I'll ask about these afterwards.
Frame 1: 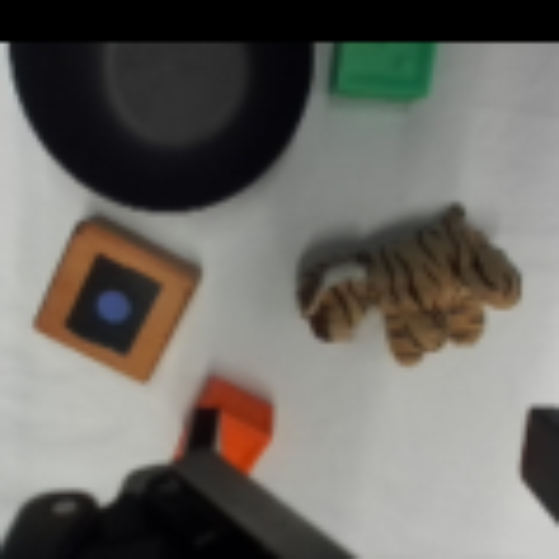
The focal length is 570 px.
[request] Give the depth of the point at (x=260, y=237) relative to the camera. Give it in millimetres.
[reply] 422 mm.
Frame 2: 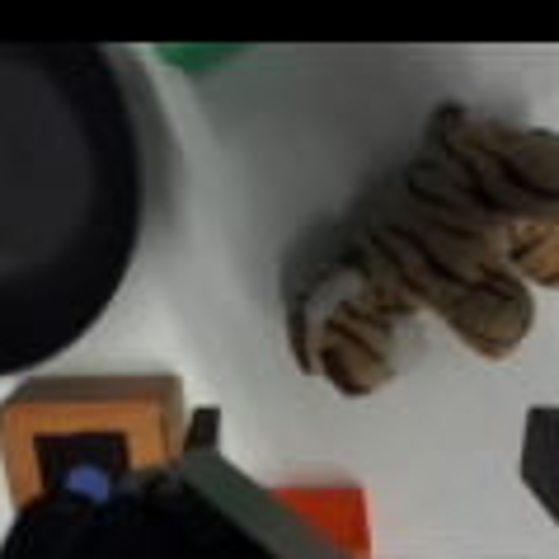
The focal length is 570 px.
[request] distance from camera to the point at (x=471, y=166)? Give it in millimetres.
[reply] 219 mm.
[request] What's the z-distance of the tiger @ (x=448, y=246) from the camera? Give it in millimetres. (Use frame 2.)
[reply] 218 mm.
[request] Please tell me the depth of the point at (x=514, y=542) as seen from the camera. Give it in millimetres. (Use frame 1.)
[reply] 476 mm.
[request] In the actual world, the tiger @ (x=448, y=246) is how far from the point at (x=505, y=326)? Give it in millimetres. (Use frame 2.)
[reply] 36 mm.
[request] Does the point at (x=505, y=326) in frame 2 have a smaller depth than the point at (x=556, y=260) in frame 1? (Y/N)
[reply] Y.
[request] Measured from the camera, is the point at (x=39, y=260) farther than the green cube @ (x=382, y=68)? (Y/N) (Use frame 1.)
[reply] Y.
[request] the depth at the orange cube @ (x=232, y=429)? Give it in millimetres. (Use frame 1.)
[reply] 403 mm.
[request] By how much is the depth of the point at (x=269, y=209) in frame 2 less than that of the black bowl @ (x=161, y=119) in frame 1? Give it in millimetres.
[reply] 123 mm.
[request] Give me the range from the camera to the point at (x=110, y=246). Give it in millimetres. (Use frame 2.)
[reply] 261 mm.
